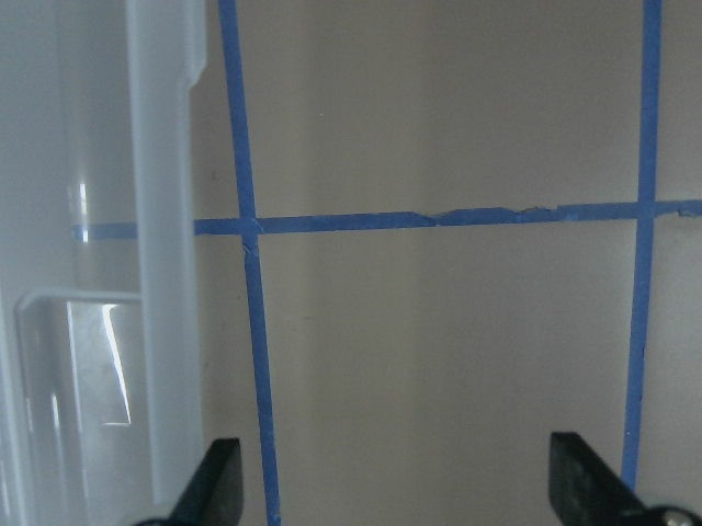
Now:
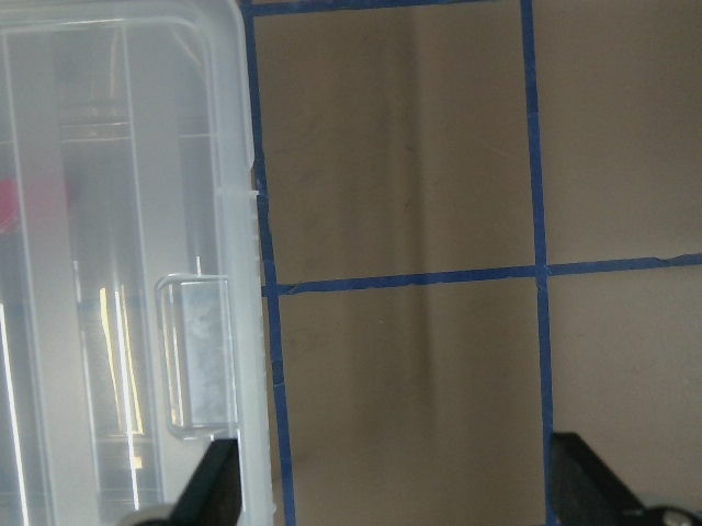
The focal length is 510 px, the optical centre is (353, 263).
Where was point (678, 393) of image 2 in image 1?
[446, 402]
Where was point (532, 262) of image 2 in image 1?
[236, 213]
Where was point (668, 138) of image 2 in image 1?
[437, 28]
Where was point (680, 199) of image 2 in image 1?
[454, 126]
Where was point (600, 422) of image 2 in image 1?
[338, 432]
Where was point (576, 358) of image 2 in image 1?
[302, 348]
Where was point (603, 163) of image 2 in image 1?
[336, 68]
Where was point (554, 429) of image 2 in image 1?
[276, 436]
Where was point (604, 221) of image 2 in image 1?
[339, 157]
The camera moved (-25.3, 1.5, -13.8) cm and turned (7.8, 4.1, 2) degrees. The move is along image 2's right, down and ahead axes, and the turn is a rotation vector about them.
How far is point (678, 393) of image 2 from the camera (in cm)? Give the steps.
Match in image 1: (446, 402)
Lens distortion: small
With the camera's turn undone = (446, 402) rotated by (-7.8, -4.1, -2) degrees = (418, 475)
Disparity in x = 418 − 678 = -260 px
Pixels from centre = 418 − 353 = 65 px
Depth = (focal length × move right − pixels from centre × move ahead) / disparity = (510 × (-25.3) − 65 × (-13.8)) / (-260) = (-12903 − (-897)) / (-260) = -12006 / (-260) = 46.2 cm
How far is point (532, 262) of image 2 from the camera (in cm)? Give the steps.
Match in image 1: (236, 213)
Lens distortion: small
With the camera's turn undone = (236, 213) rotated by (-7.8, -4.1, -2) degrees = (197, 287)
Disparity in x = 197 − 532 = -335 px
Pixels from centre = 197 − 353 = -156 px
Depth = (focal length × move right − pixels from centre × move ahead) / disparity = (510 × (-25.3) − (-156) × (-13.8)) / (-335) = (-12903 − 2152.8) / (-335) = -15055.8 / (-335) = 44.9 cm
